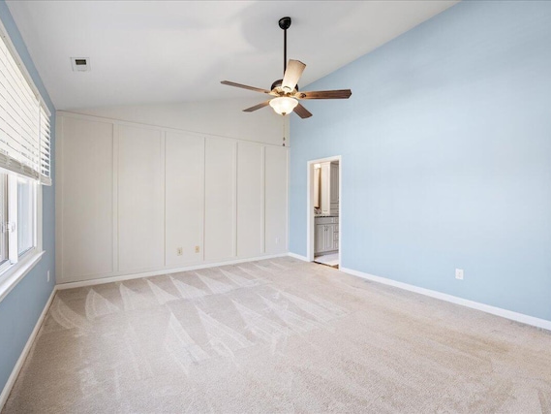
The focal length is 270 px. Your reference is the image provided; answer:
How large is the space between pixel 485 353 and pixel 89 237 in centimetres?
453

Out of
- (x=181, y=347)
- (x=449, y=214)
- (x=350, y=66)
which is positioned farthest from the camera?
(x=350, y=66)

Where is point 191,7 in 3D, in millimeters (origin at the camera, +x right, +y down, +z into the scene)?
(-667, -1570, 2127)

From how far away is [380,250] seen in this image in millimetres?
4067

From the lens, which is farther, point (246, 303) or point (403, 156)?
point (403, 156)

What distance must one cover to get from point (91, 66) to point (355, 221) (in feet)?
12.8

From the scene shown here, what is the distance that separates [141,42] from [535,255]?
416cm

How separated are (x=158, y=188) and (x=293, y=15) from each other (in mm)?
2963

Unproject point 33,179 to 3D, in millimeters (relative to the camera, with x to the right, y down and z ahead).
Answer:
(-2001, -223, 2187)

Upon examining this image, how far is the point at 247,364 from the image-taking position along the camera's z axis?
200cm

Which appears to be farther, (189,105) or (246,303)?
(189,105)

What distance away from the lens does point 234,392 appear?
1.71 m

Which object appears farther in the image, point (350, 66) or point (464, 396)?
point (350, 66)

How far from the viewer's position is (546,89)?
2.64 metres

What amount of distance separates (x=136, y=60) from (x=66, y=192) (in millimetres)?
2059

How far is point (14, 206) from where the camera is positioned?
1977 mm

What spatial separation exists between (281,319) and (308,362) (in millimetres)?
745

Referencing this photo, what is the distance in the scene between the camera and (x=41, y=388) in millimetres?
1683

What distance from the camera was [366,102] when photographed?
13.8 ft

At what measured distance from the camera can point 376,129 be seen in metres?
4.09

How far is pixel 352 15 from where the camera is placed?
3.06 meters

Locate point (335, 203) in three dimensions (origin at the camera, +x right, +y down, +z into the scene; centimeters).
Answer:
(143, -9, 660)

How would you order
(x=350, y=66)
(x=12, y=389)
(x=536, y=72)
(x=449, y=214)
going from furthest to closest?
(x=350, y=66) → (x=449, y=214) → (x=536, y=72) → (x=12, y=389)
